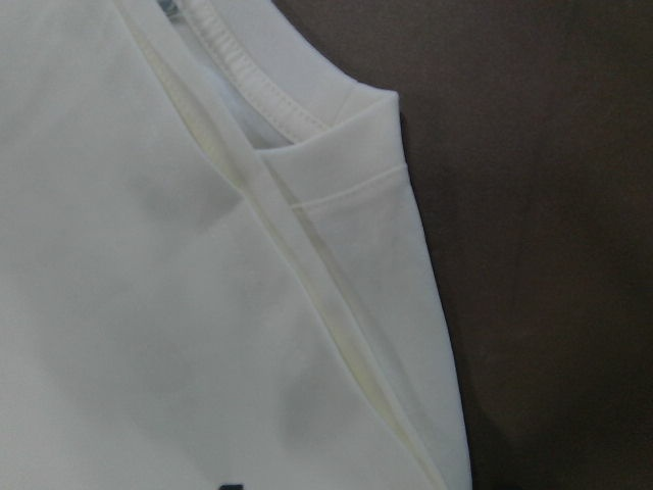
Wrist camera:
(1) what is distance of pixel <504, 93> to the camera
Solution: It's 14.1 cm away.
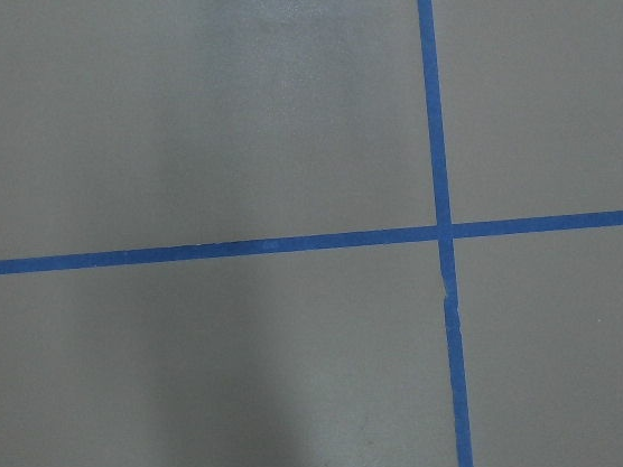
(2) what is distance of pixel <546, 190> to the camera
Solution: It's 36.4 cm away.
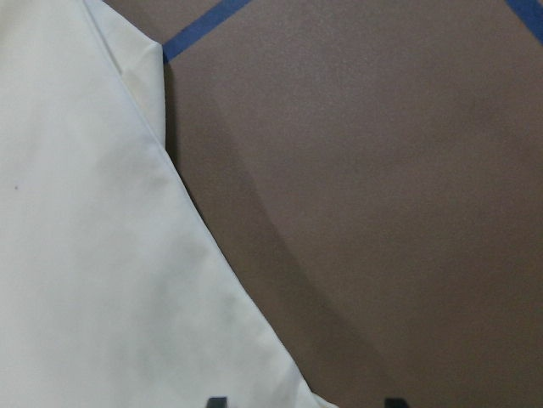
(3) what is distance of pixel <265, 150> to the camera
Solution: It's 18.5 cm away.
